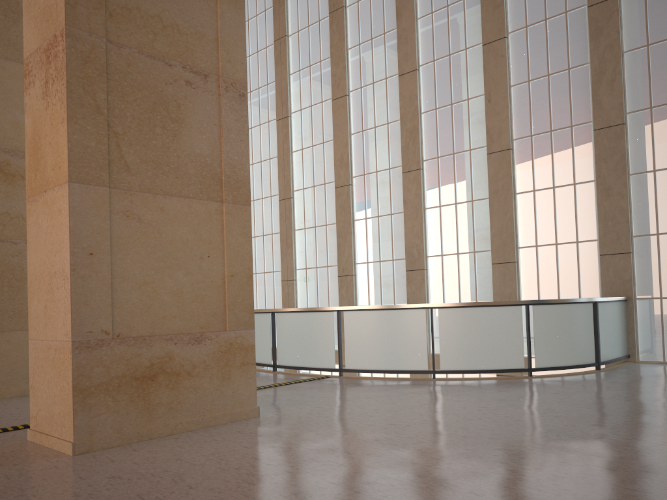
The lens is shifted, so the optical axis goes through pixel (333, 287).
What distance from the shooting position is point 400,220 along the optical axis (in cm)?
2080

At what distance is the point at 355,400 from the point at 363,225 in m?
12.0

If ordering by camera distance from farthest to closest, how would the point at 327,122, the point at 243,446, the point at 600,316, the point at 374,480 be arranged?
1. the point at 327,122
2. the point at 600,316
3. the point at 243,446
4. the point at 374,480

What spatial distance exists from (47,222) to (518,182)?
45.8 ft

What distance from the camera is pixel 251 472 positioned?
6.31 metres

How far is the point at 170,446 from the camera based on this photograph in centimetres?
764

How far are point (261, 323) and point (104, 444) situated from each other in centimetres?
906

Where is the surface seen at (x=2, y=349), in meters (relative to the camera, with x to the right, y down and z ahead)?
(-7.34, 1.38, 12.79)

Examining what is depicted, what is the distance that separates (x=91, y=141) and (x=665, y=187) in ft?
45.8

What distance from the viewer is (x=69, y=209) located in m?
7.46

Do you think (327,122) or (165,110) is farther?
(327,122)

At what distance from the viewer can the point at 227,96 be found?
944 centimetres

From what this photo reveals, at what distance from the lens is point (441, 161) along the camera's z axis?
19617 millimetres

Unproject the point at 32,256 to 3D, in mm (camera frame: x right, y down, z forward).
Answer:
(-4327, -445, 8296)

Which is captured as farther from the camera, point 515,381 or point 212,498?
point 515,381

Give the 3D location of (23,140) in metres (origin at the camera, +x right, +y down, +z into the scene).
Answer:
(-7.17, -3.40, 13.34)

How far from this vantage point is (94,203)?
25.3 ft

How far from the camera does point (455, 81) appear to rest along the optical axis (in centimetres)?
1925

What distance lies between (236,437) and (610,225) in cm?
1241

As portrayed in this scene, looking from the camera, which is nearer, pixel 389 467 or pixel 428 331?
pixel 389 467

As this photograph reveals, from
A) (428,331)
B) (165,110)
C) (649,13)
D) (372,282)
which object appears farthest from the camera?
(372,282)

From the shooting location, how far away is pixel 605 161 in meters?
15.9

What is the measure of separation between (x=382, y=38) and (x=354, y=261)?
27.3ft
